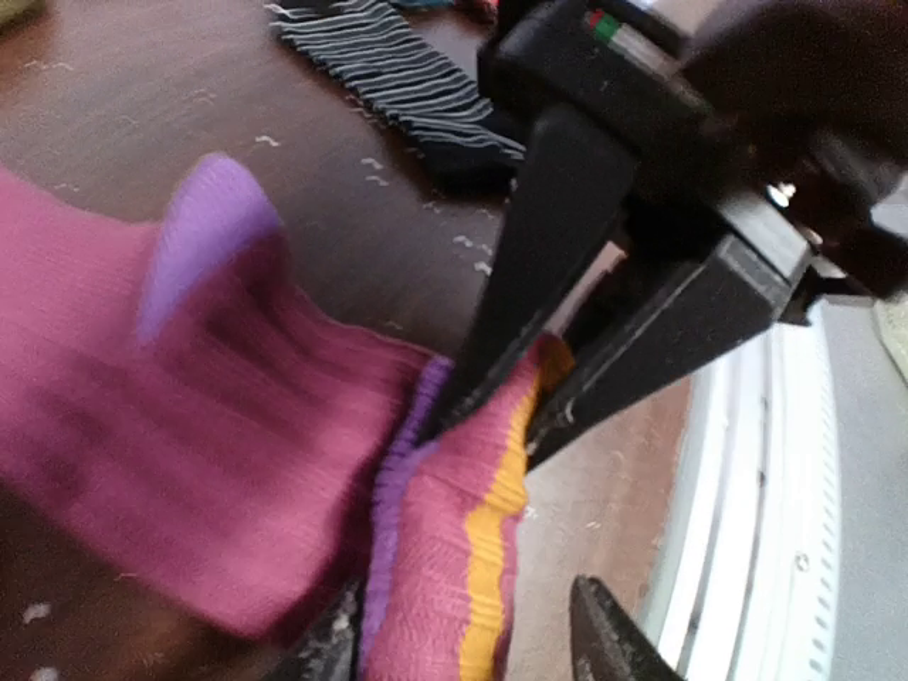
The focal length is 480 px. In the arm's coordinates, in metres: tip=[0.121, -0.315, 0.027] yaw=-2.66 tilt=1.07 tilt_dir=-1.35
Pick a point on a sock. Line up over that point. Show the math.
Sock: at (358, 41)
Where the gripper would land: (471, 598)
Error right in the picture ≈ -0.062 m
Error up in the picture ≈ 0.242 m
Picture right, in the arm's axes = (cos(yaw), sin(yaw)) = (cos(-2.66), sin(-2.66)) = (-0.886, -0.463)
Picture up, in the arm's axes = (-sin(yaw), cos(yaw)) = (0.463, -0.886)
Move = error right · picture right + error up · picture up = -0.062 · (-0.886, -0.463) + 0.242 · (0.463, -0.886) = (0.167, -0.186) m
Target = tip + move = (0.121, -0.315) + (0.167, -0.186) = (0.288, -0.501) m
Distance to move = √(0.167² + (-0.186)²) = 0.250 m
Lined up to begin with (within 0.02 m)? 0.250 ≥ 0.02, so no
